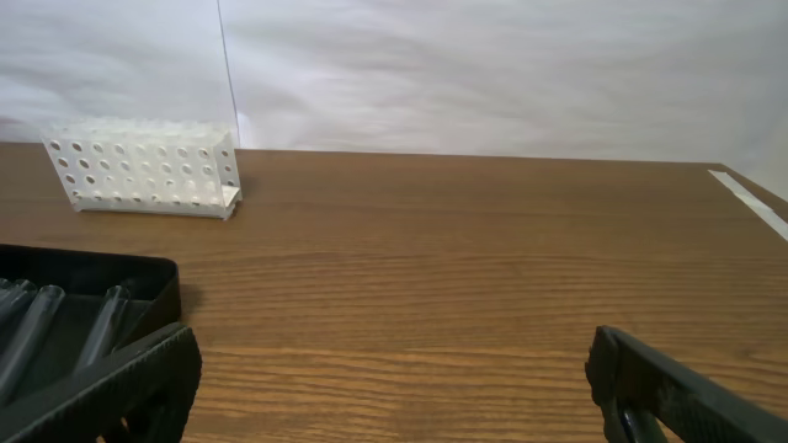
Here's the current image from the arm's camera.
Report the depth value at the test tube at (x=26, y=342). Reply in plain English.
In camera coordinates, the test tube at (x=26, y=342) has a depth of 29.4 centimeters.
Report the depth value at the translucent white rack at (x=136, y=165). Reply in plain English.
In camera coordinates, the translucent white rack at (x=136, y=165) has a depth of 43.4 centimeters.
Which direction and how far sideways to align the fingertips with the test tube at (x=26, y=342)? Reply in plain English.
Compared with the fingertips, the test tube at (x=26, y=342) sits off to the side by 27.1 centimeters to the left.
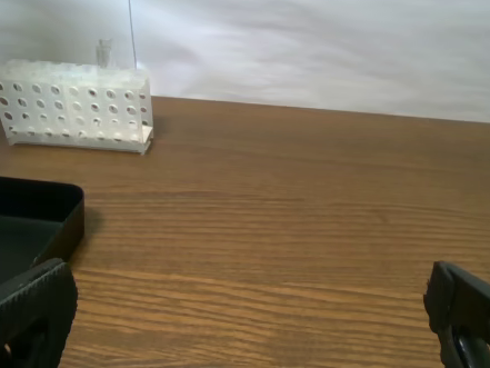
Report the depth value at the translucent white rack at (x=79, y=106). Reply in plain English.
In camera coordinates, the translucent white rack at (x=79, y=106) has a depth of 44.1 centimeters.
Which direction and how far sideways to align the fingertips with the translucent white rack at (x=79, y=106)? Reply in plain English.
Compared with the fingertips, the translucent white rack at (x=79, y=106) sits off to the side by 21.3 centimeters to the left.
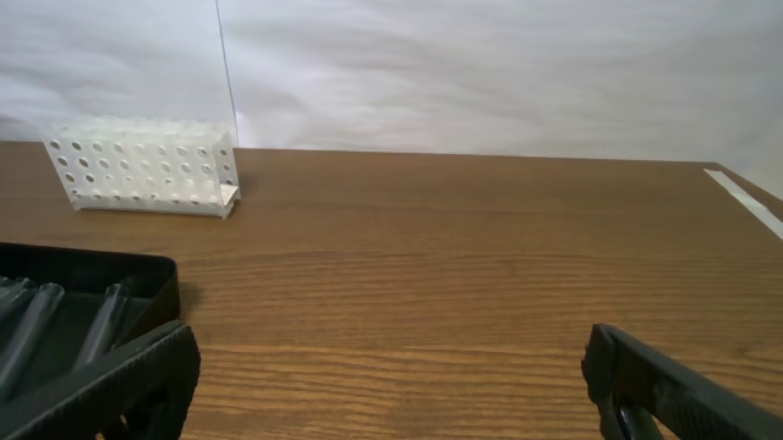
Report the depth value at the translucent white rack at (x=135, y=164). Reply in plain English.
In camera coordinates, the translucent white rack at (x=135, y=164) has a depth of 43.2 centimeters.
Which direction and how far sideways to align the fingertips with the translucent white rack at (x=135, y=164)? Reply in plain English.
Compared with the fingertips, the translucent white rack at (x=135, y=164) sits off to the side by 28.3 centimeters to the left.
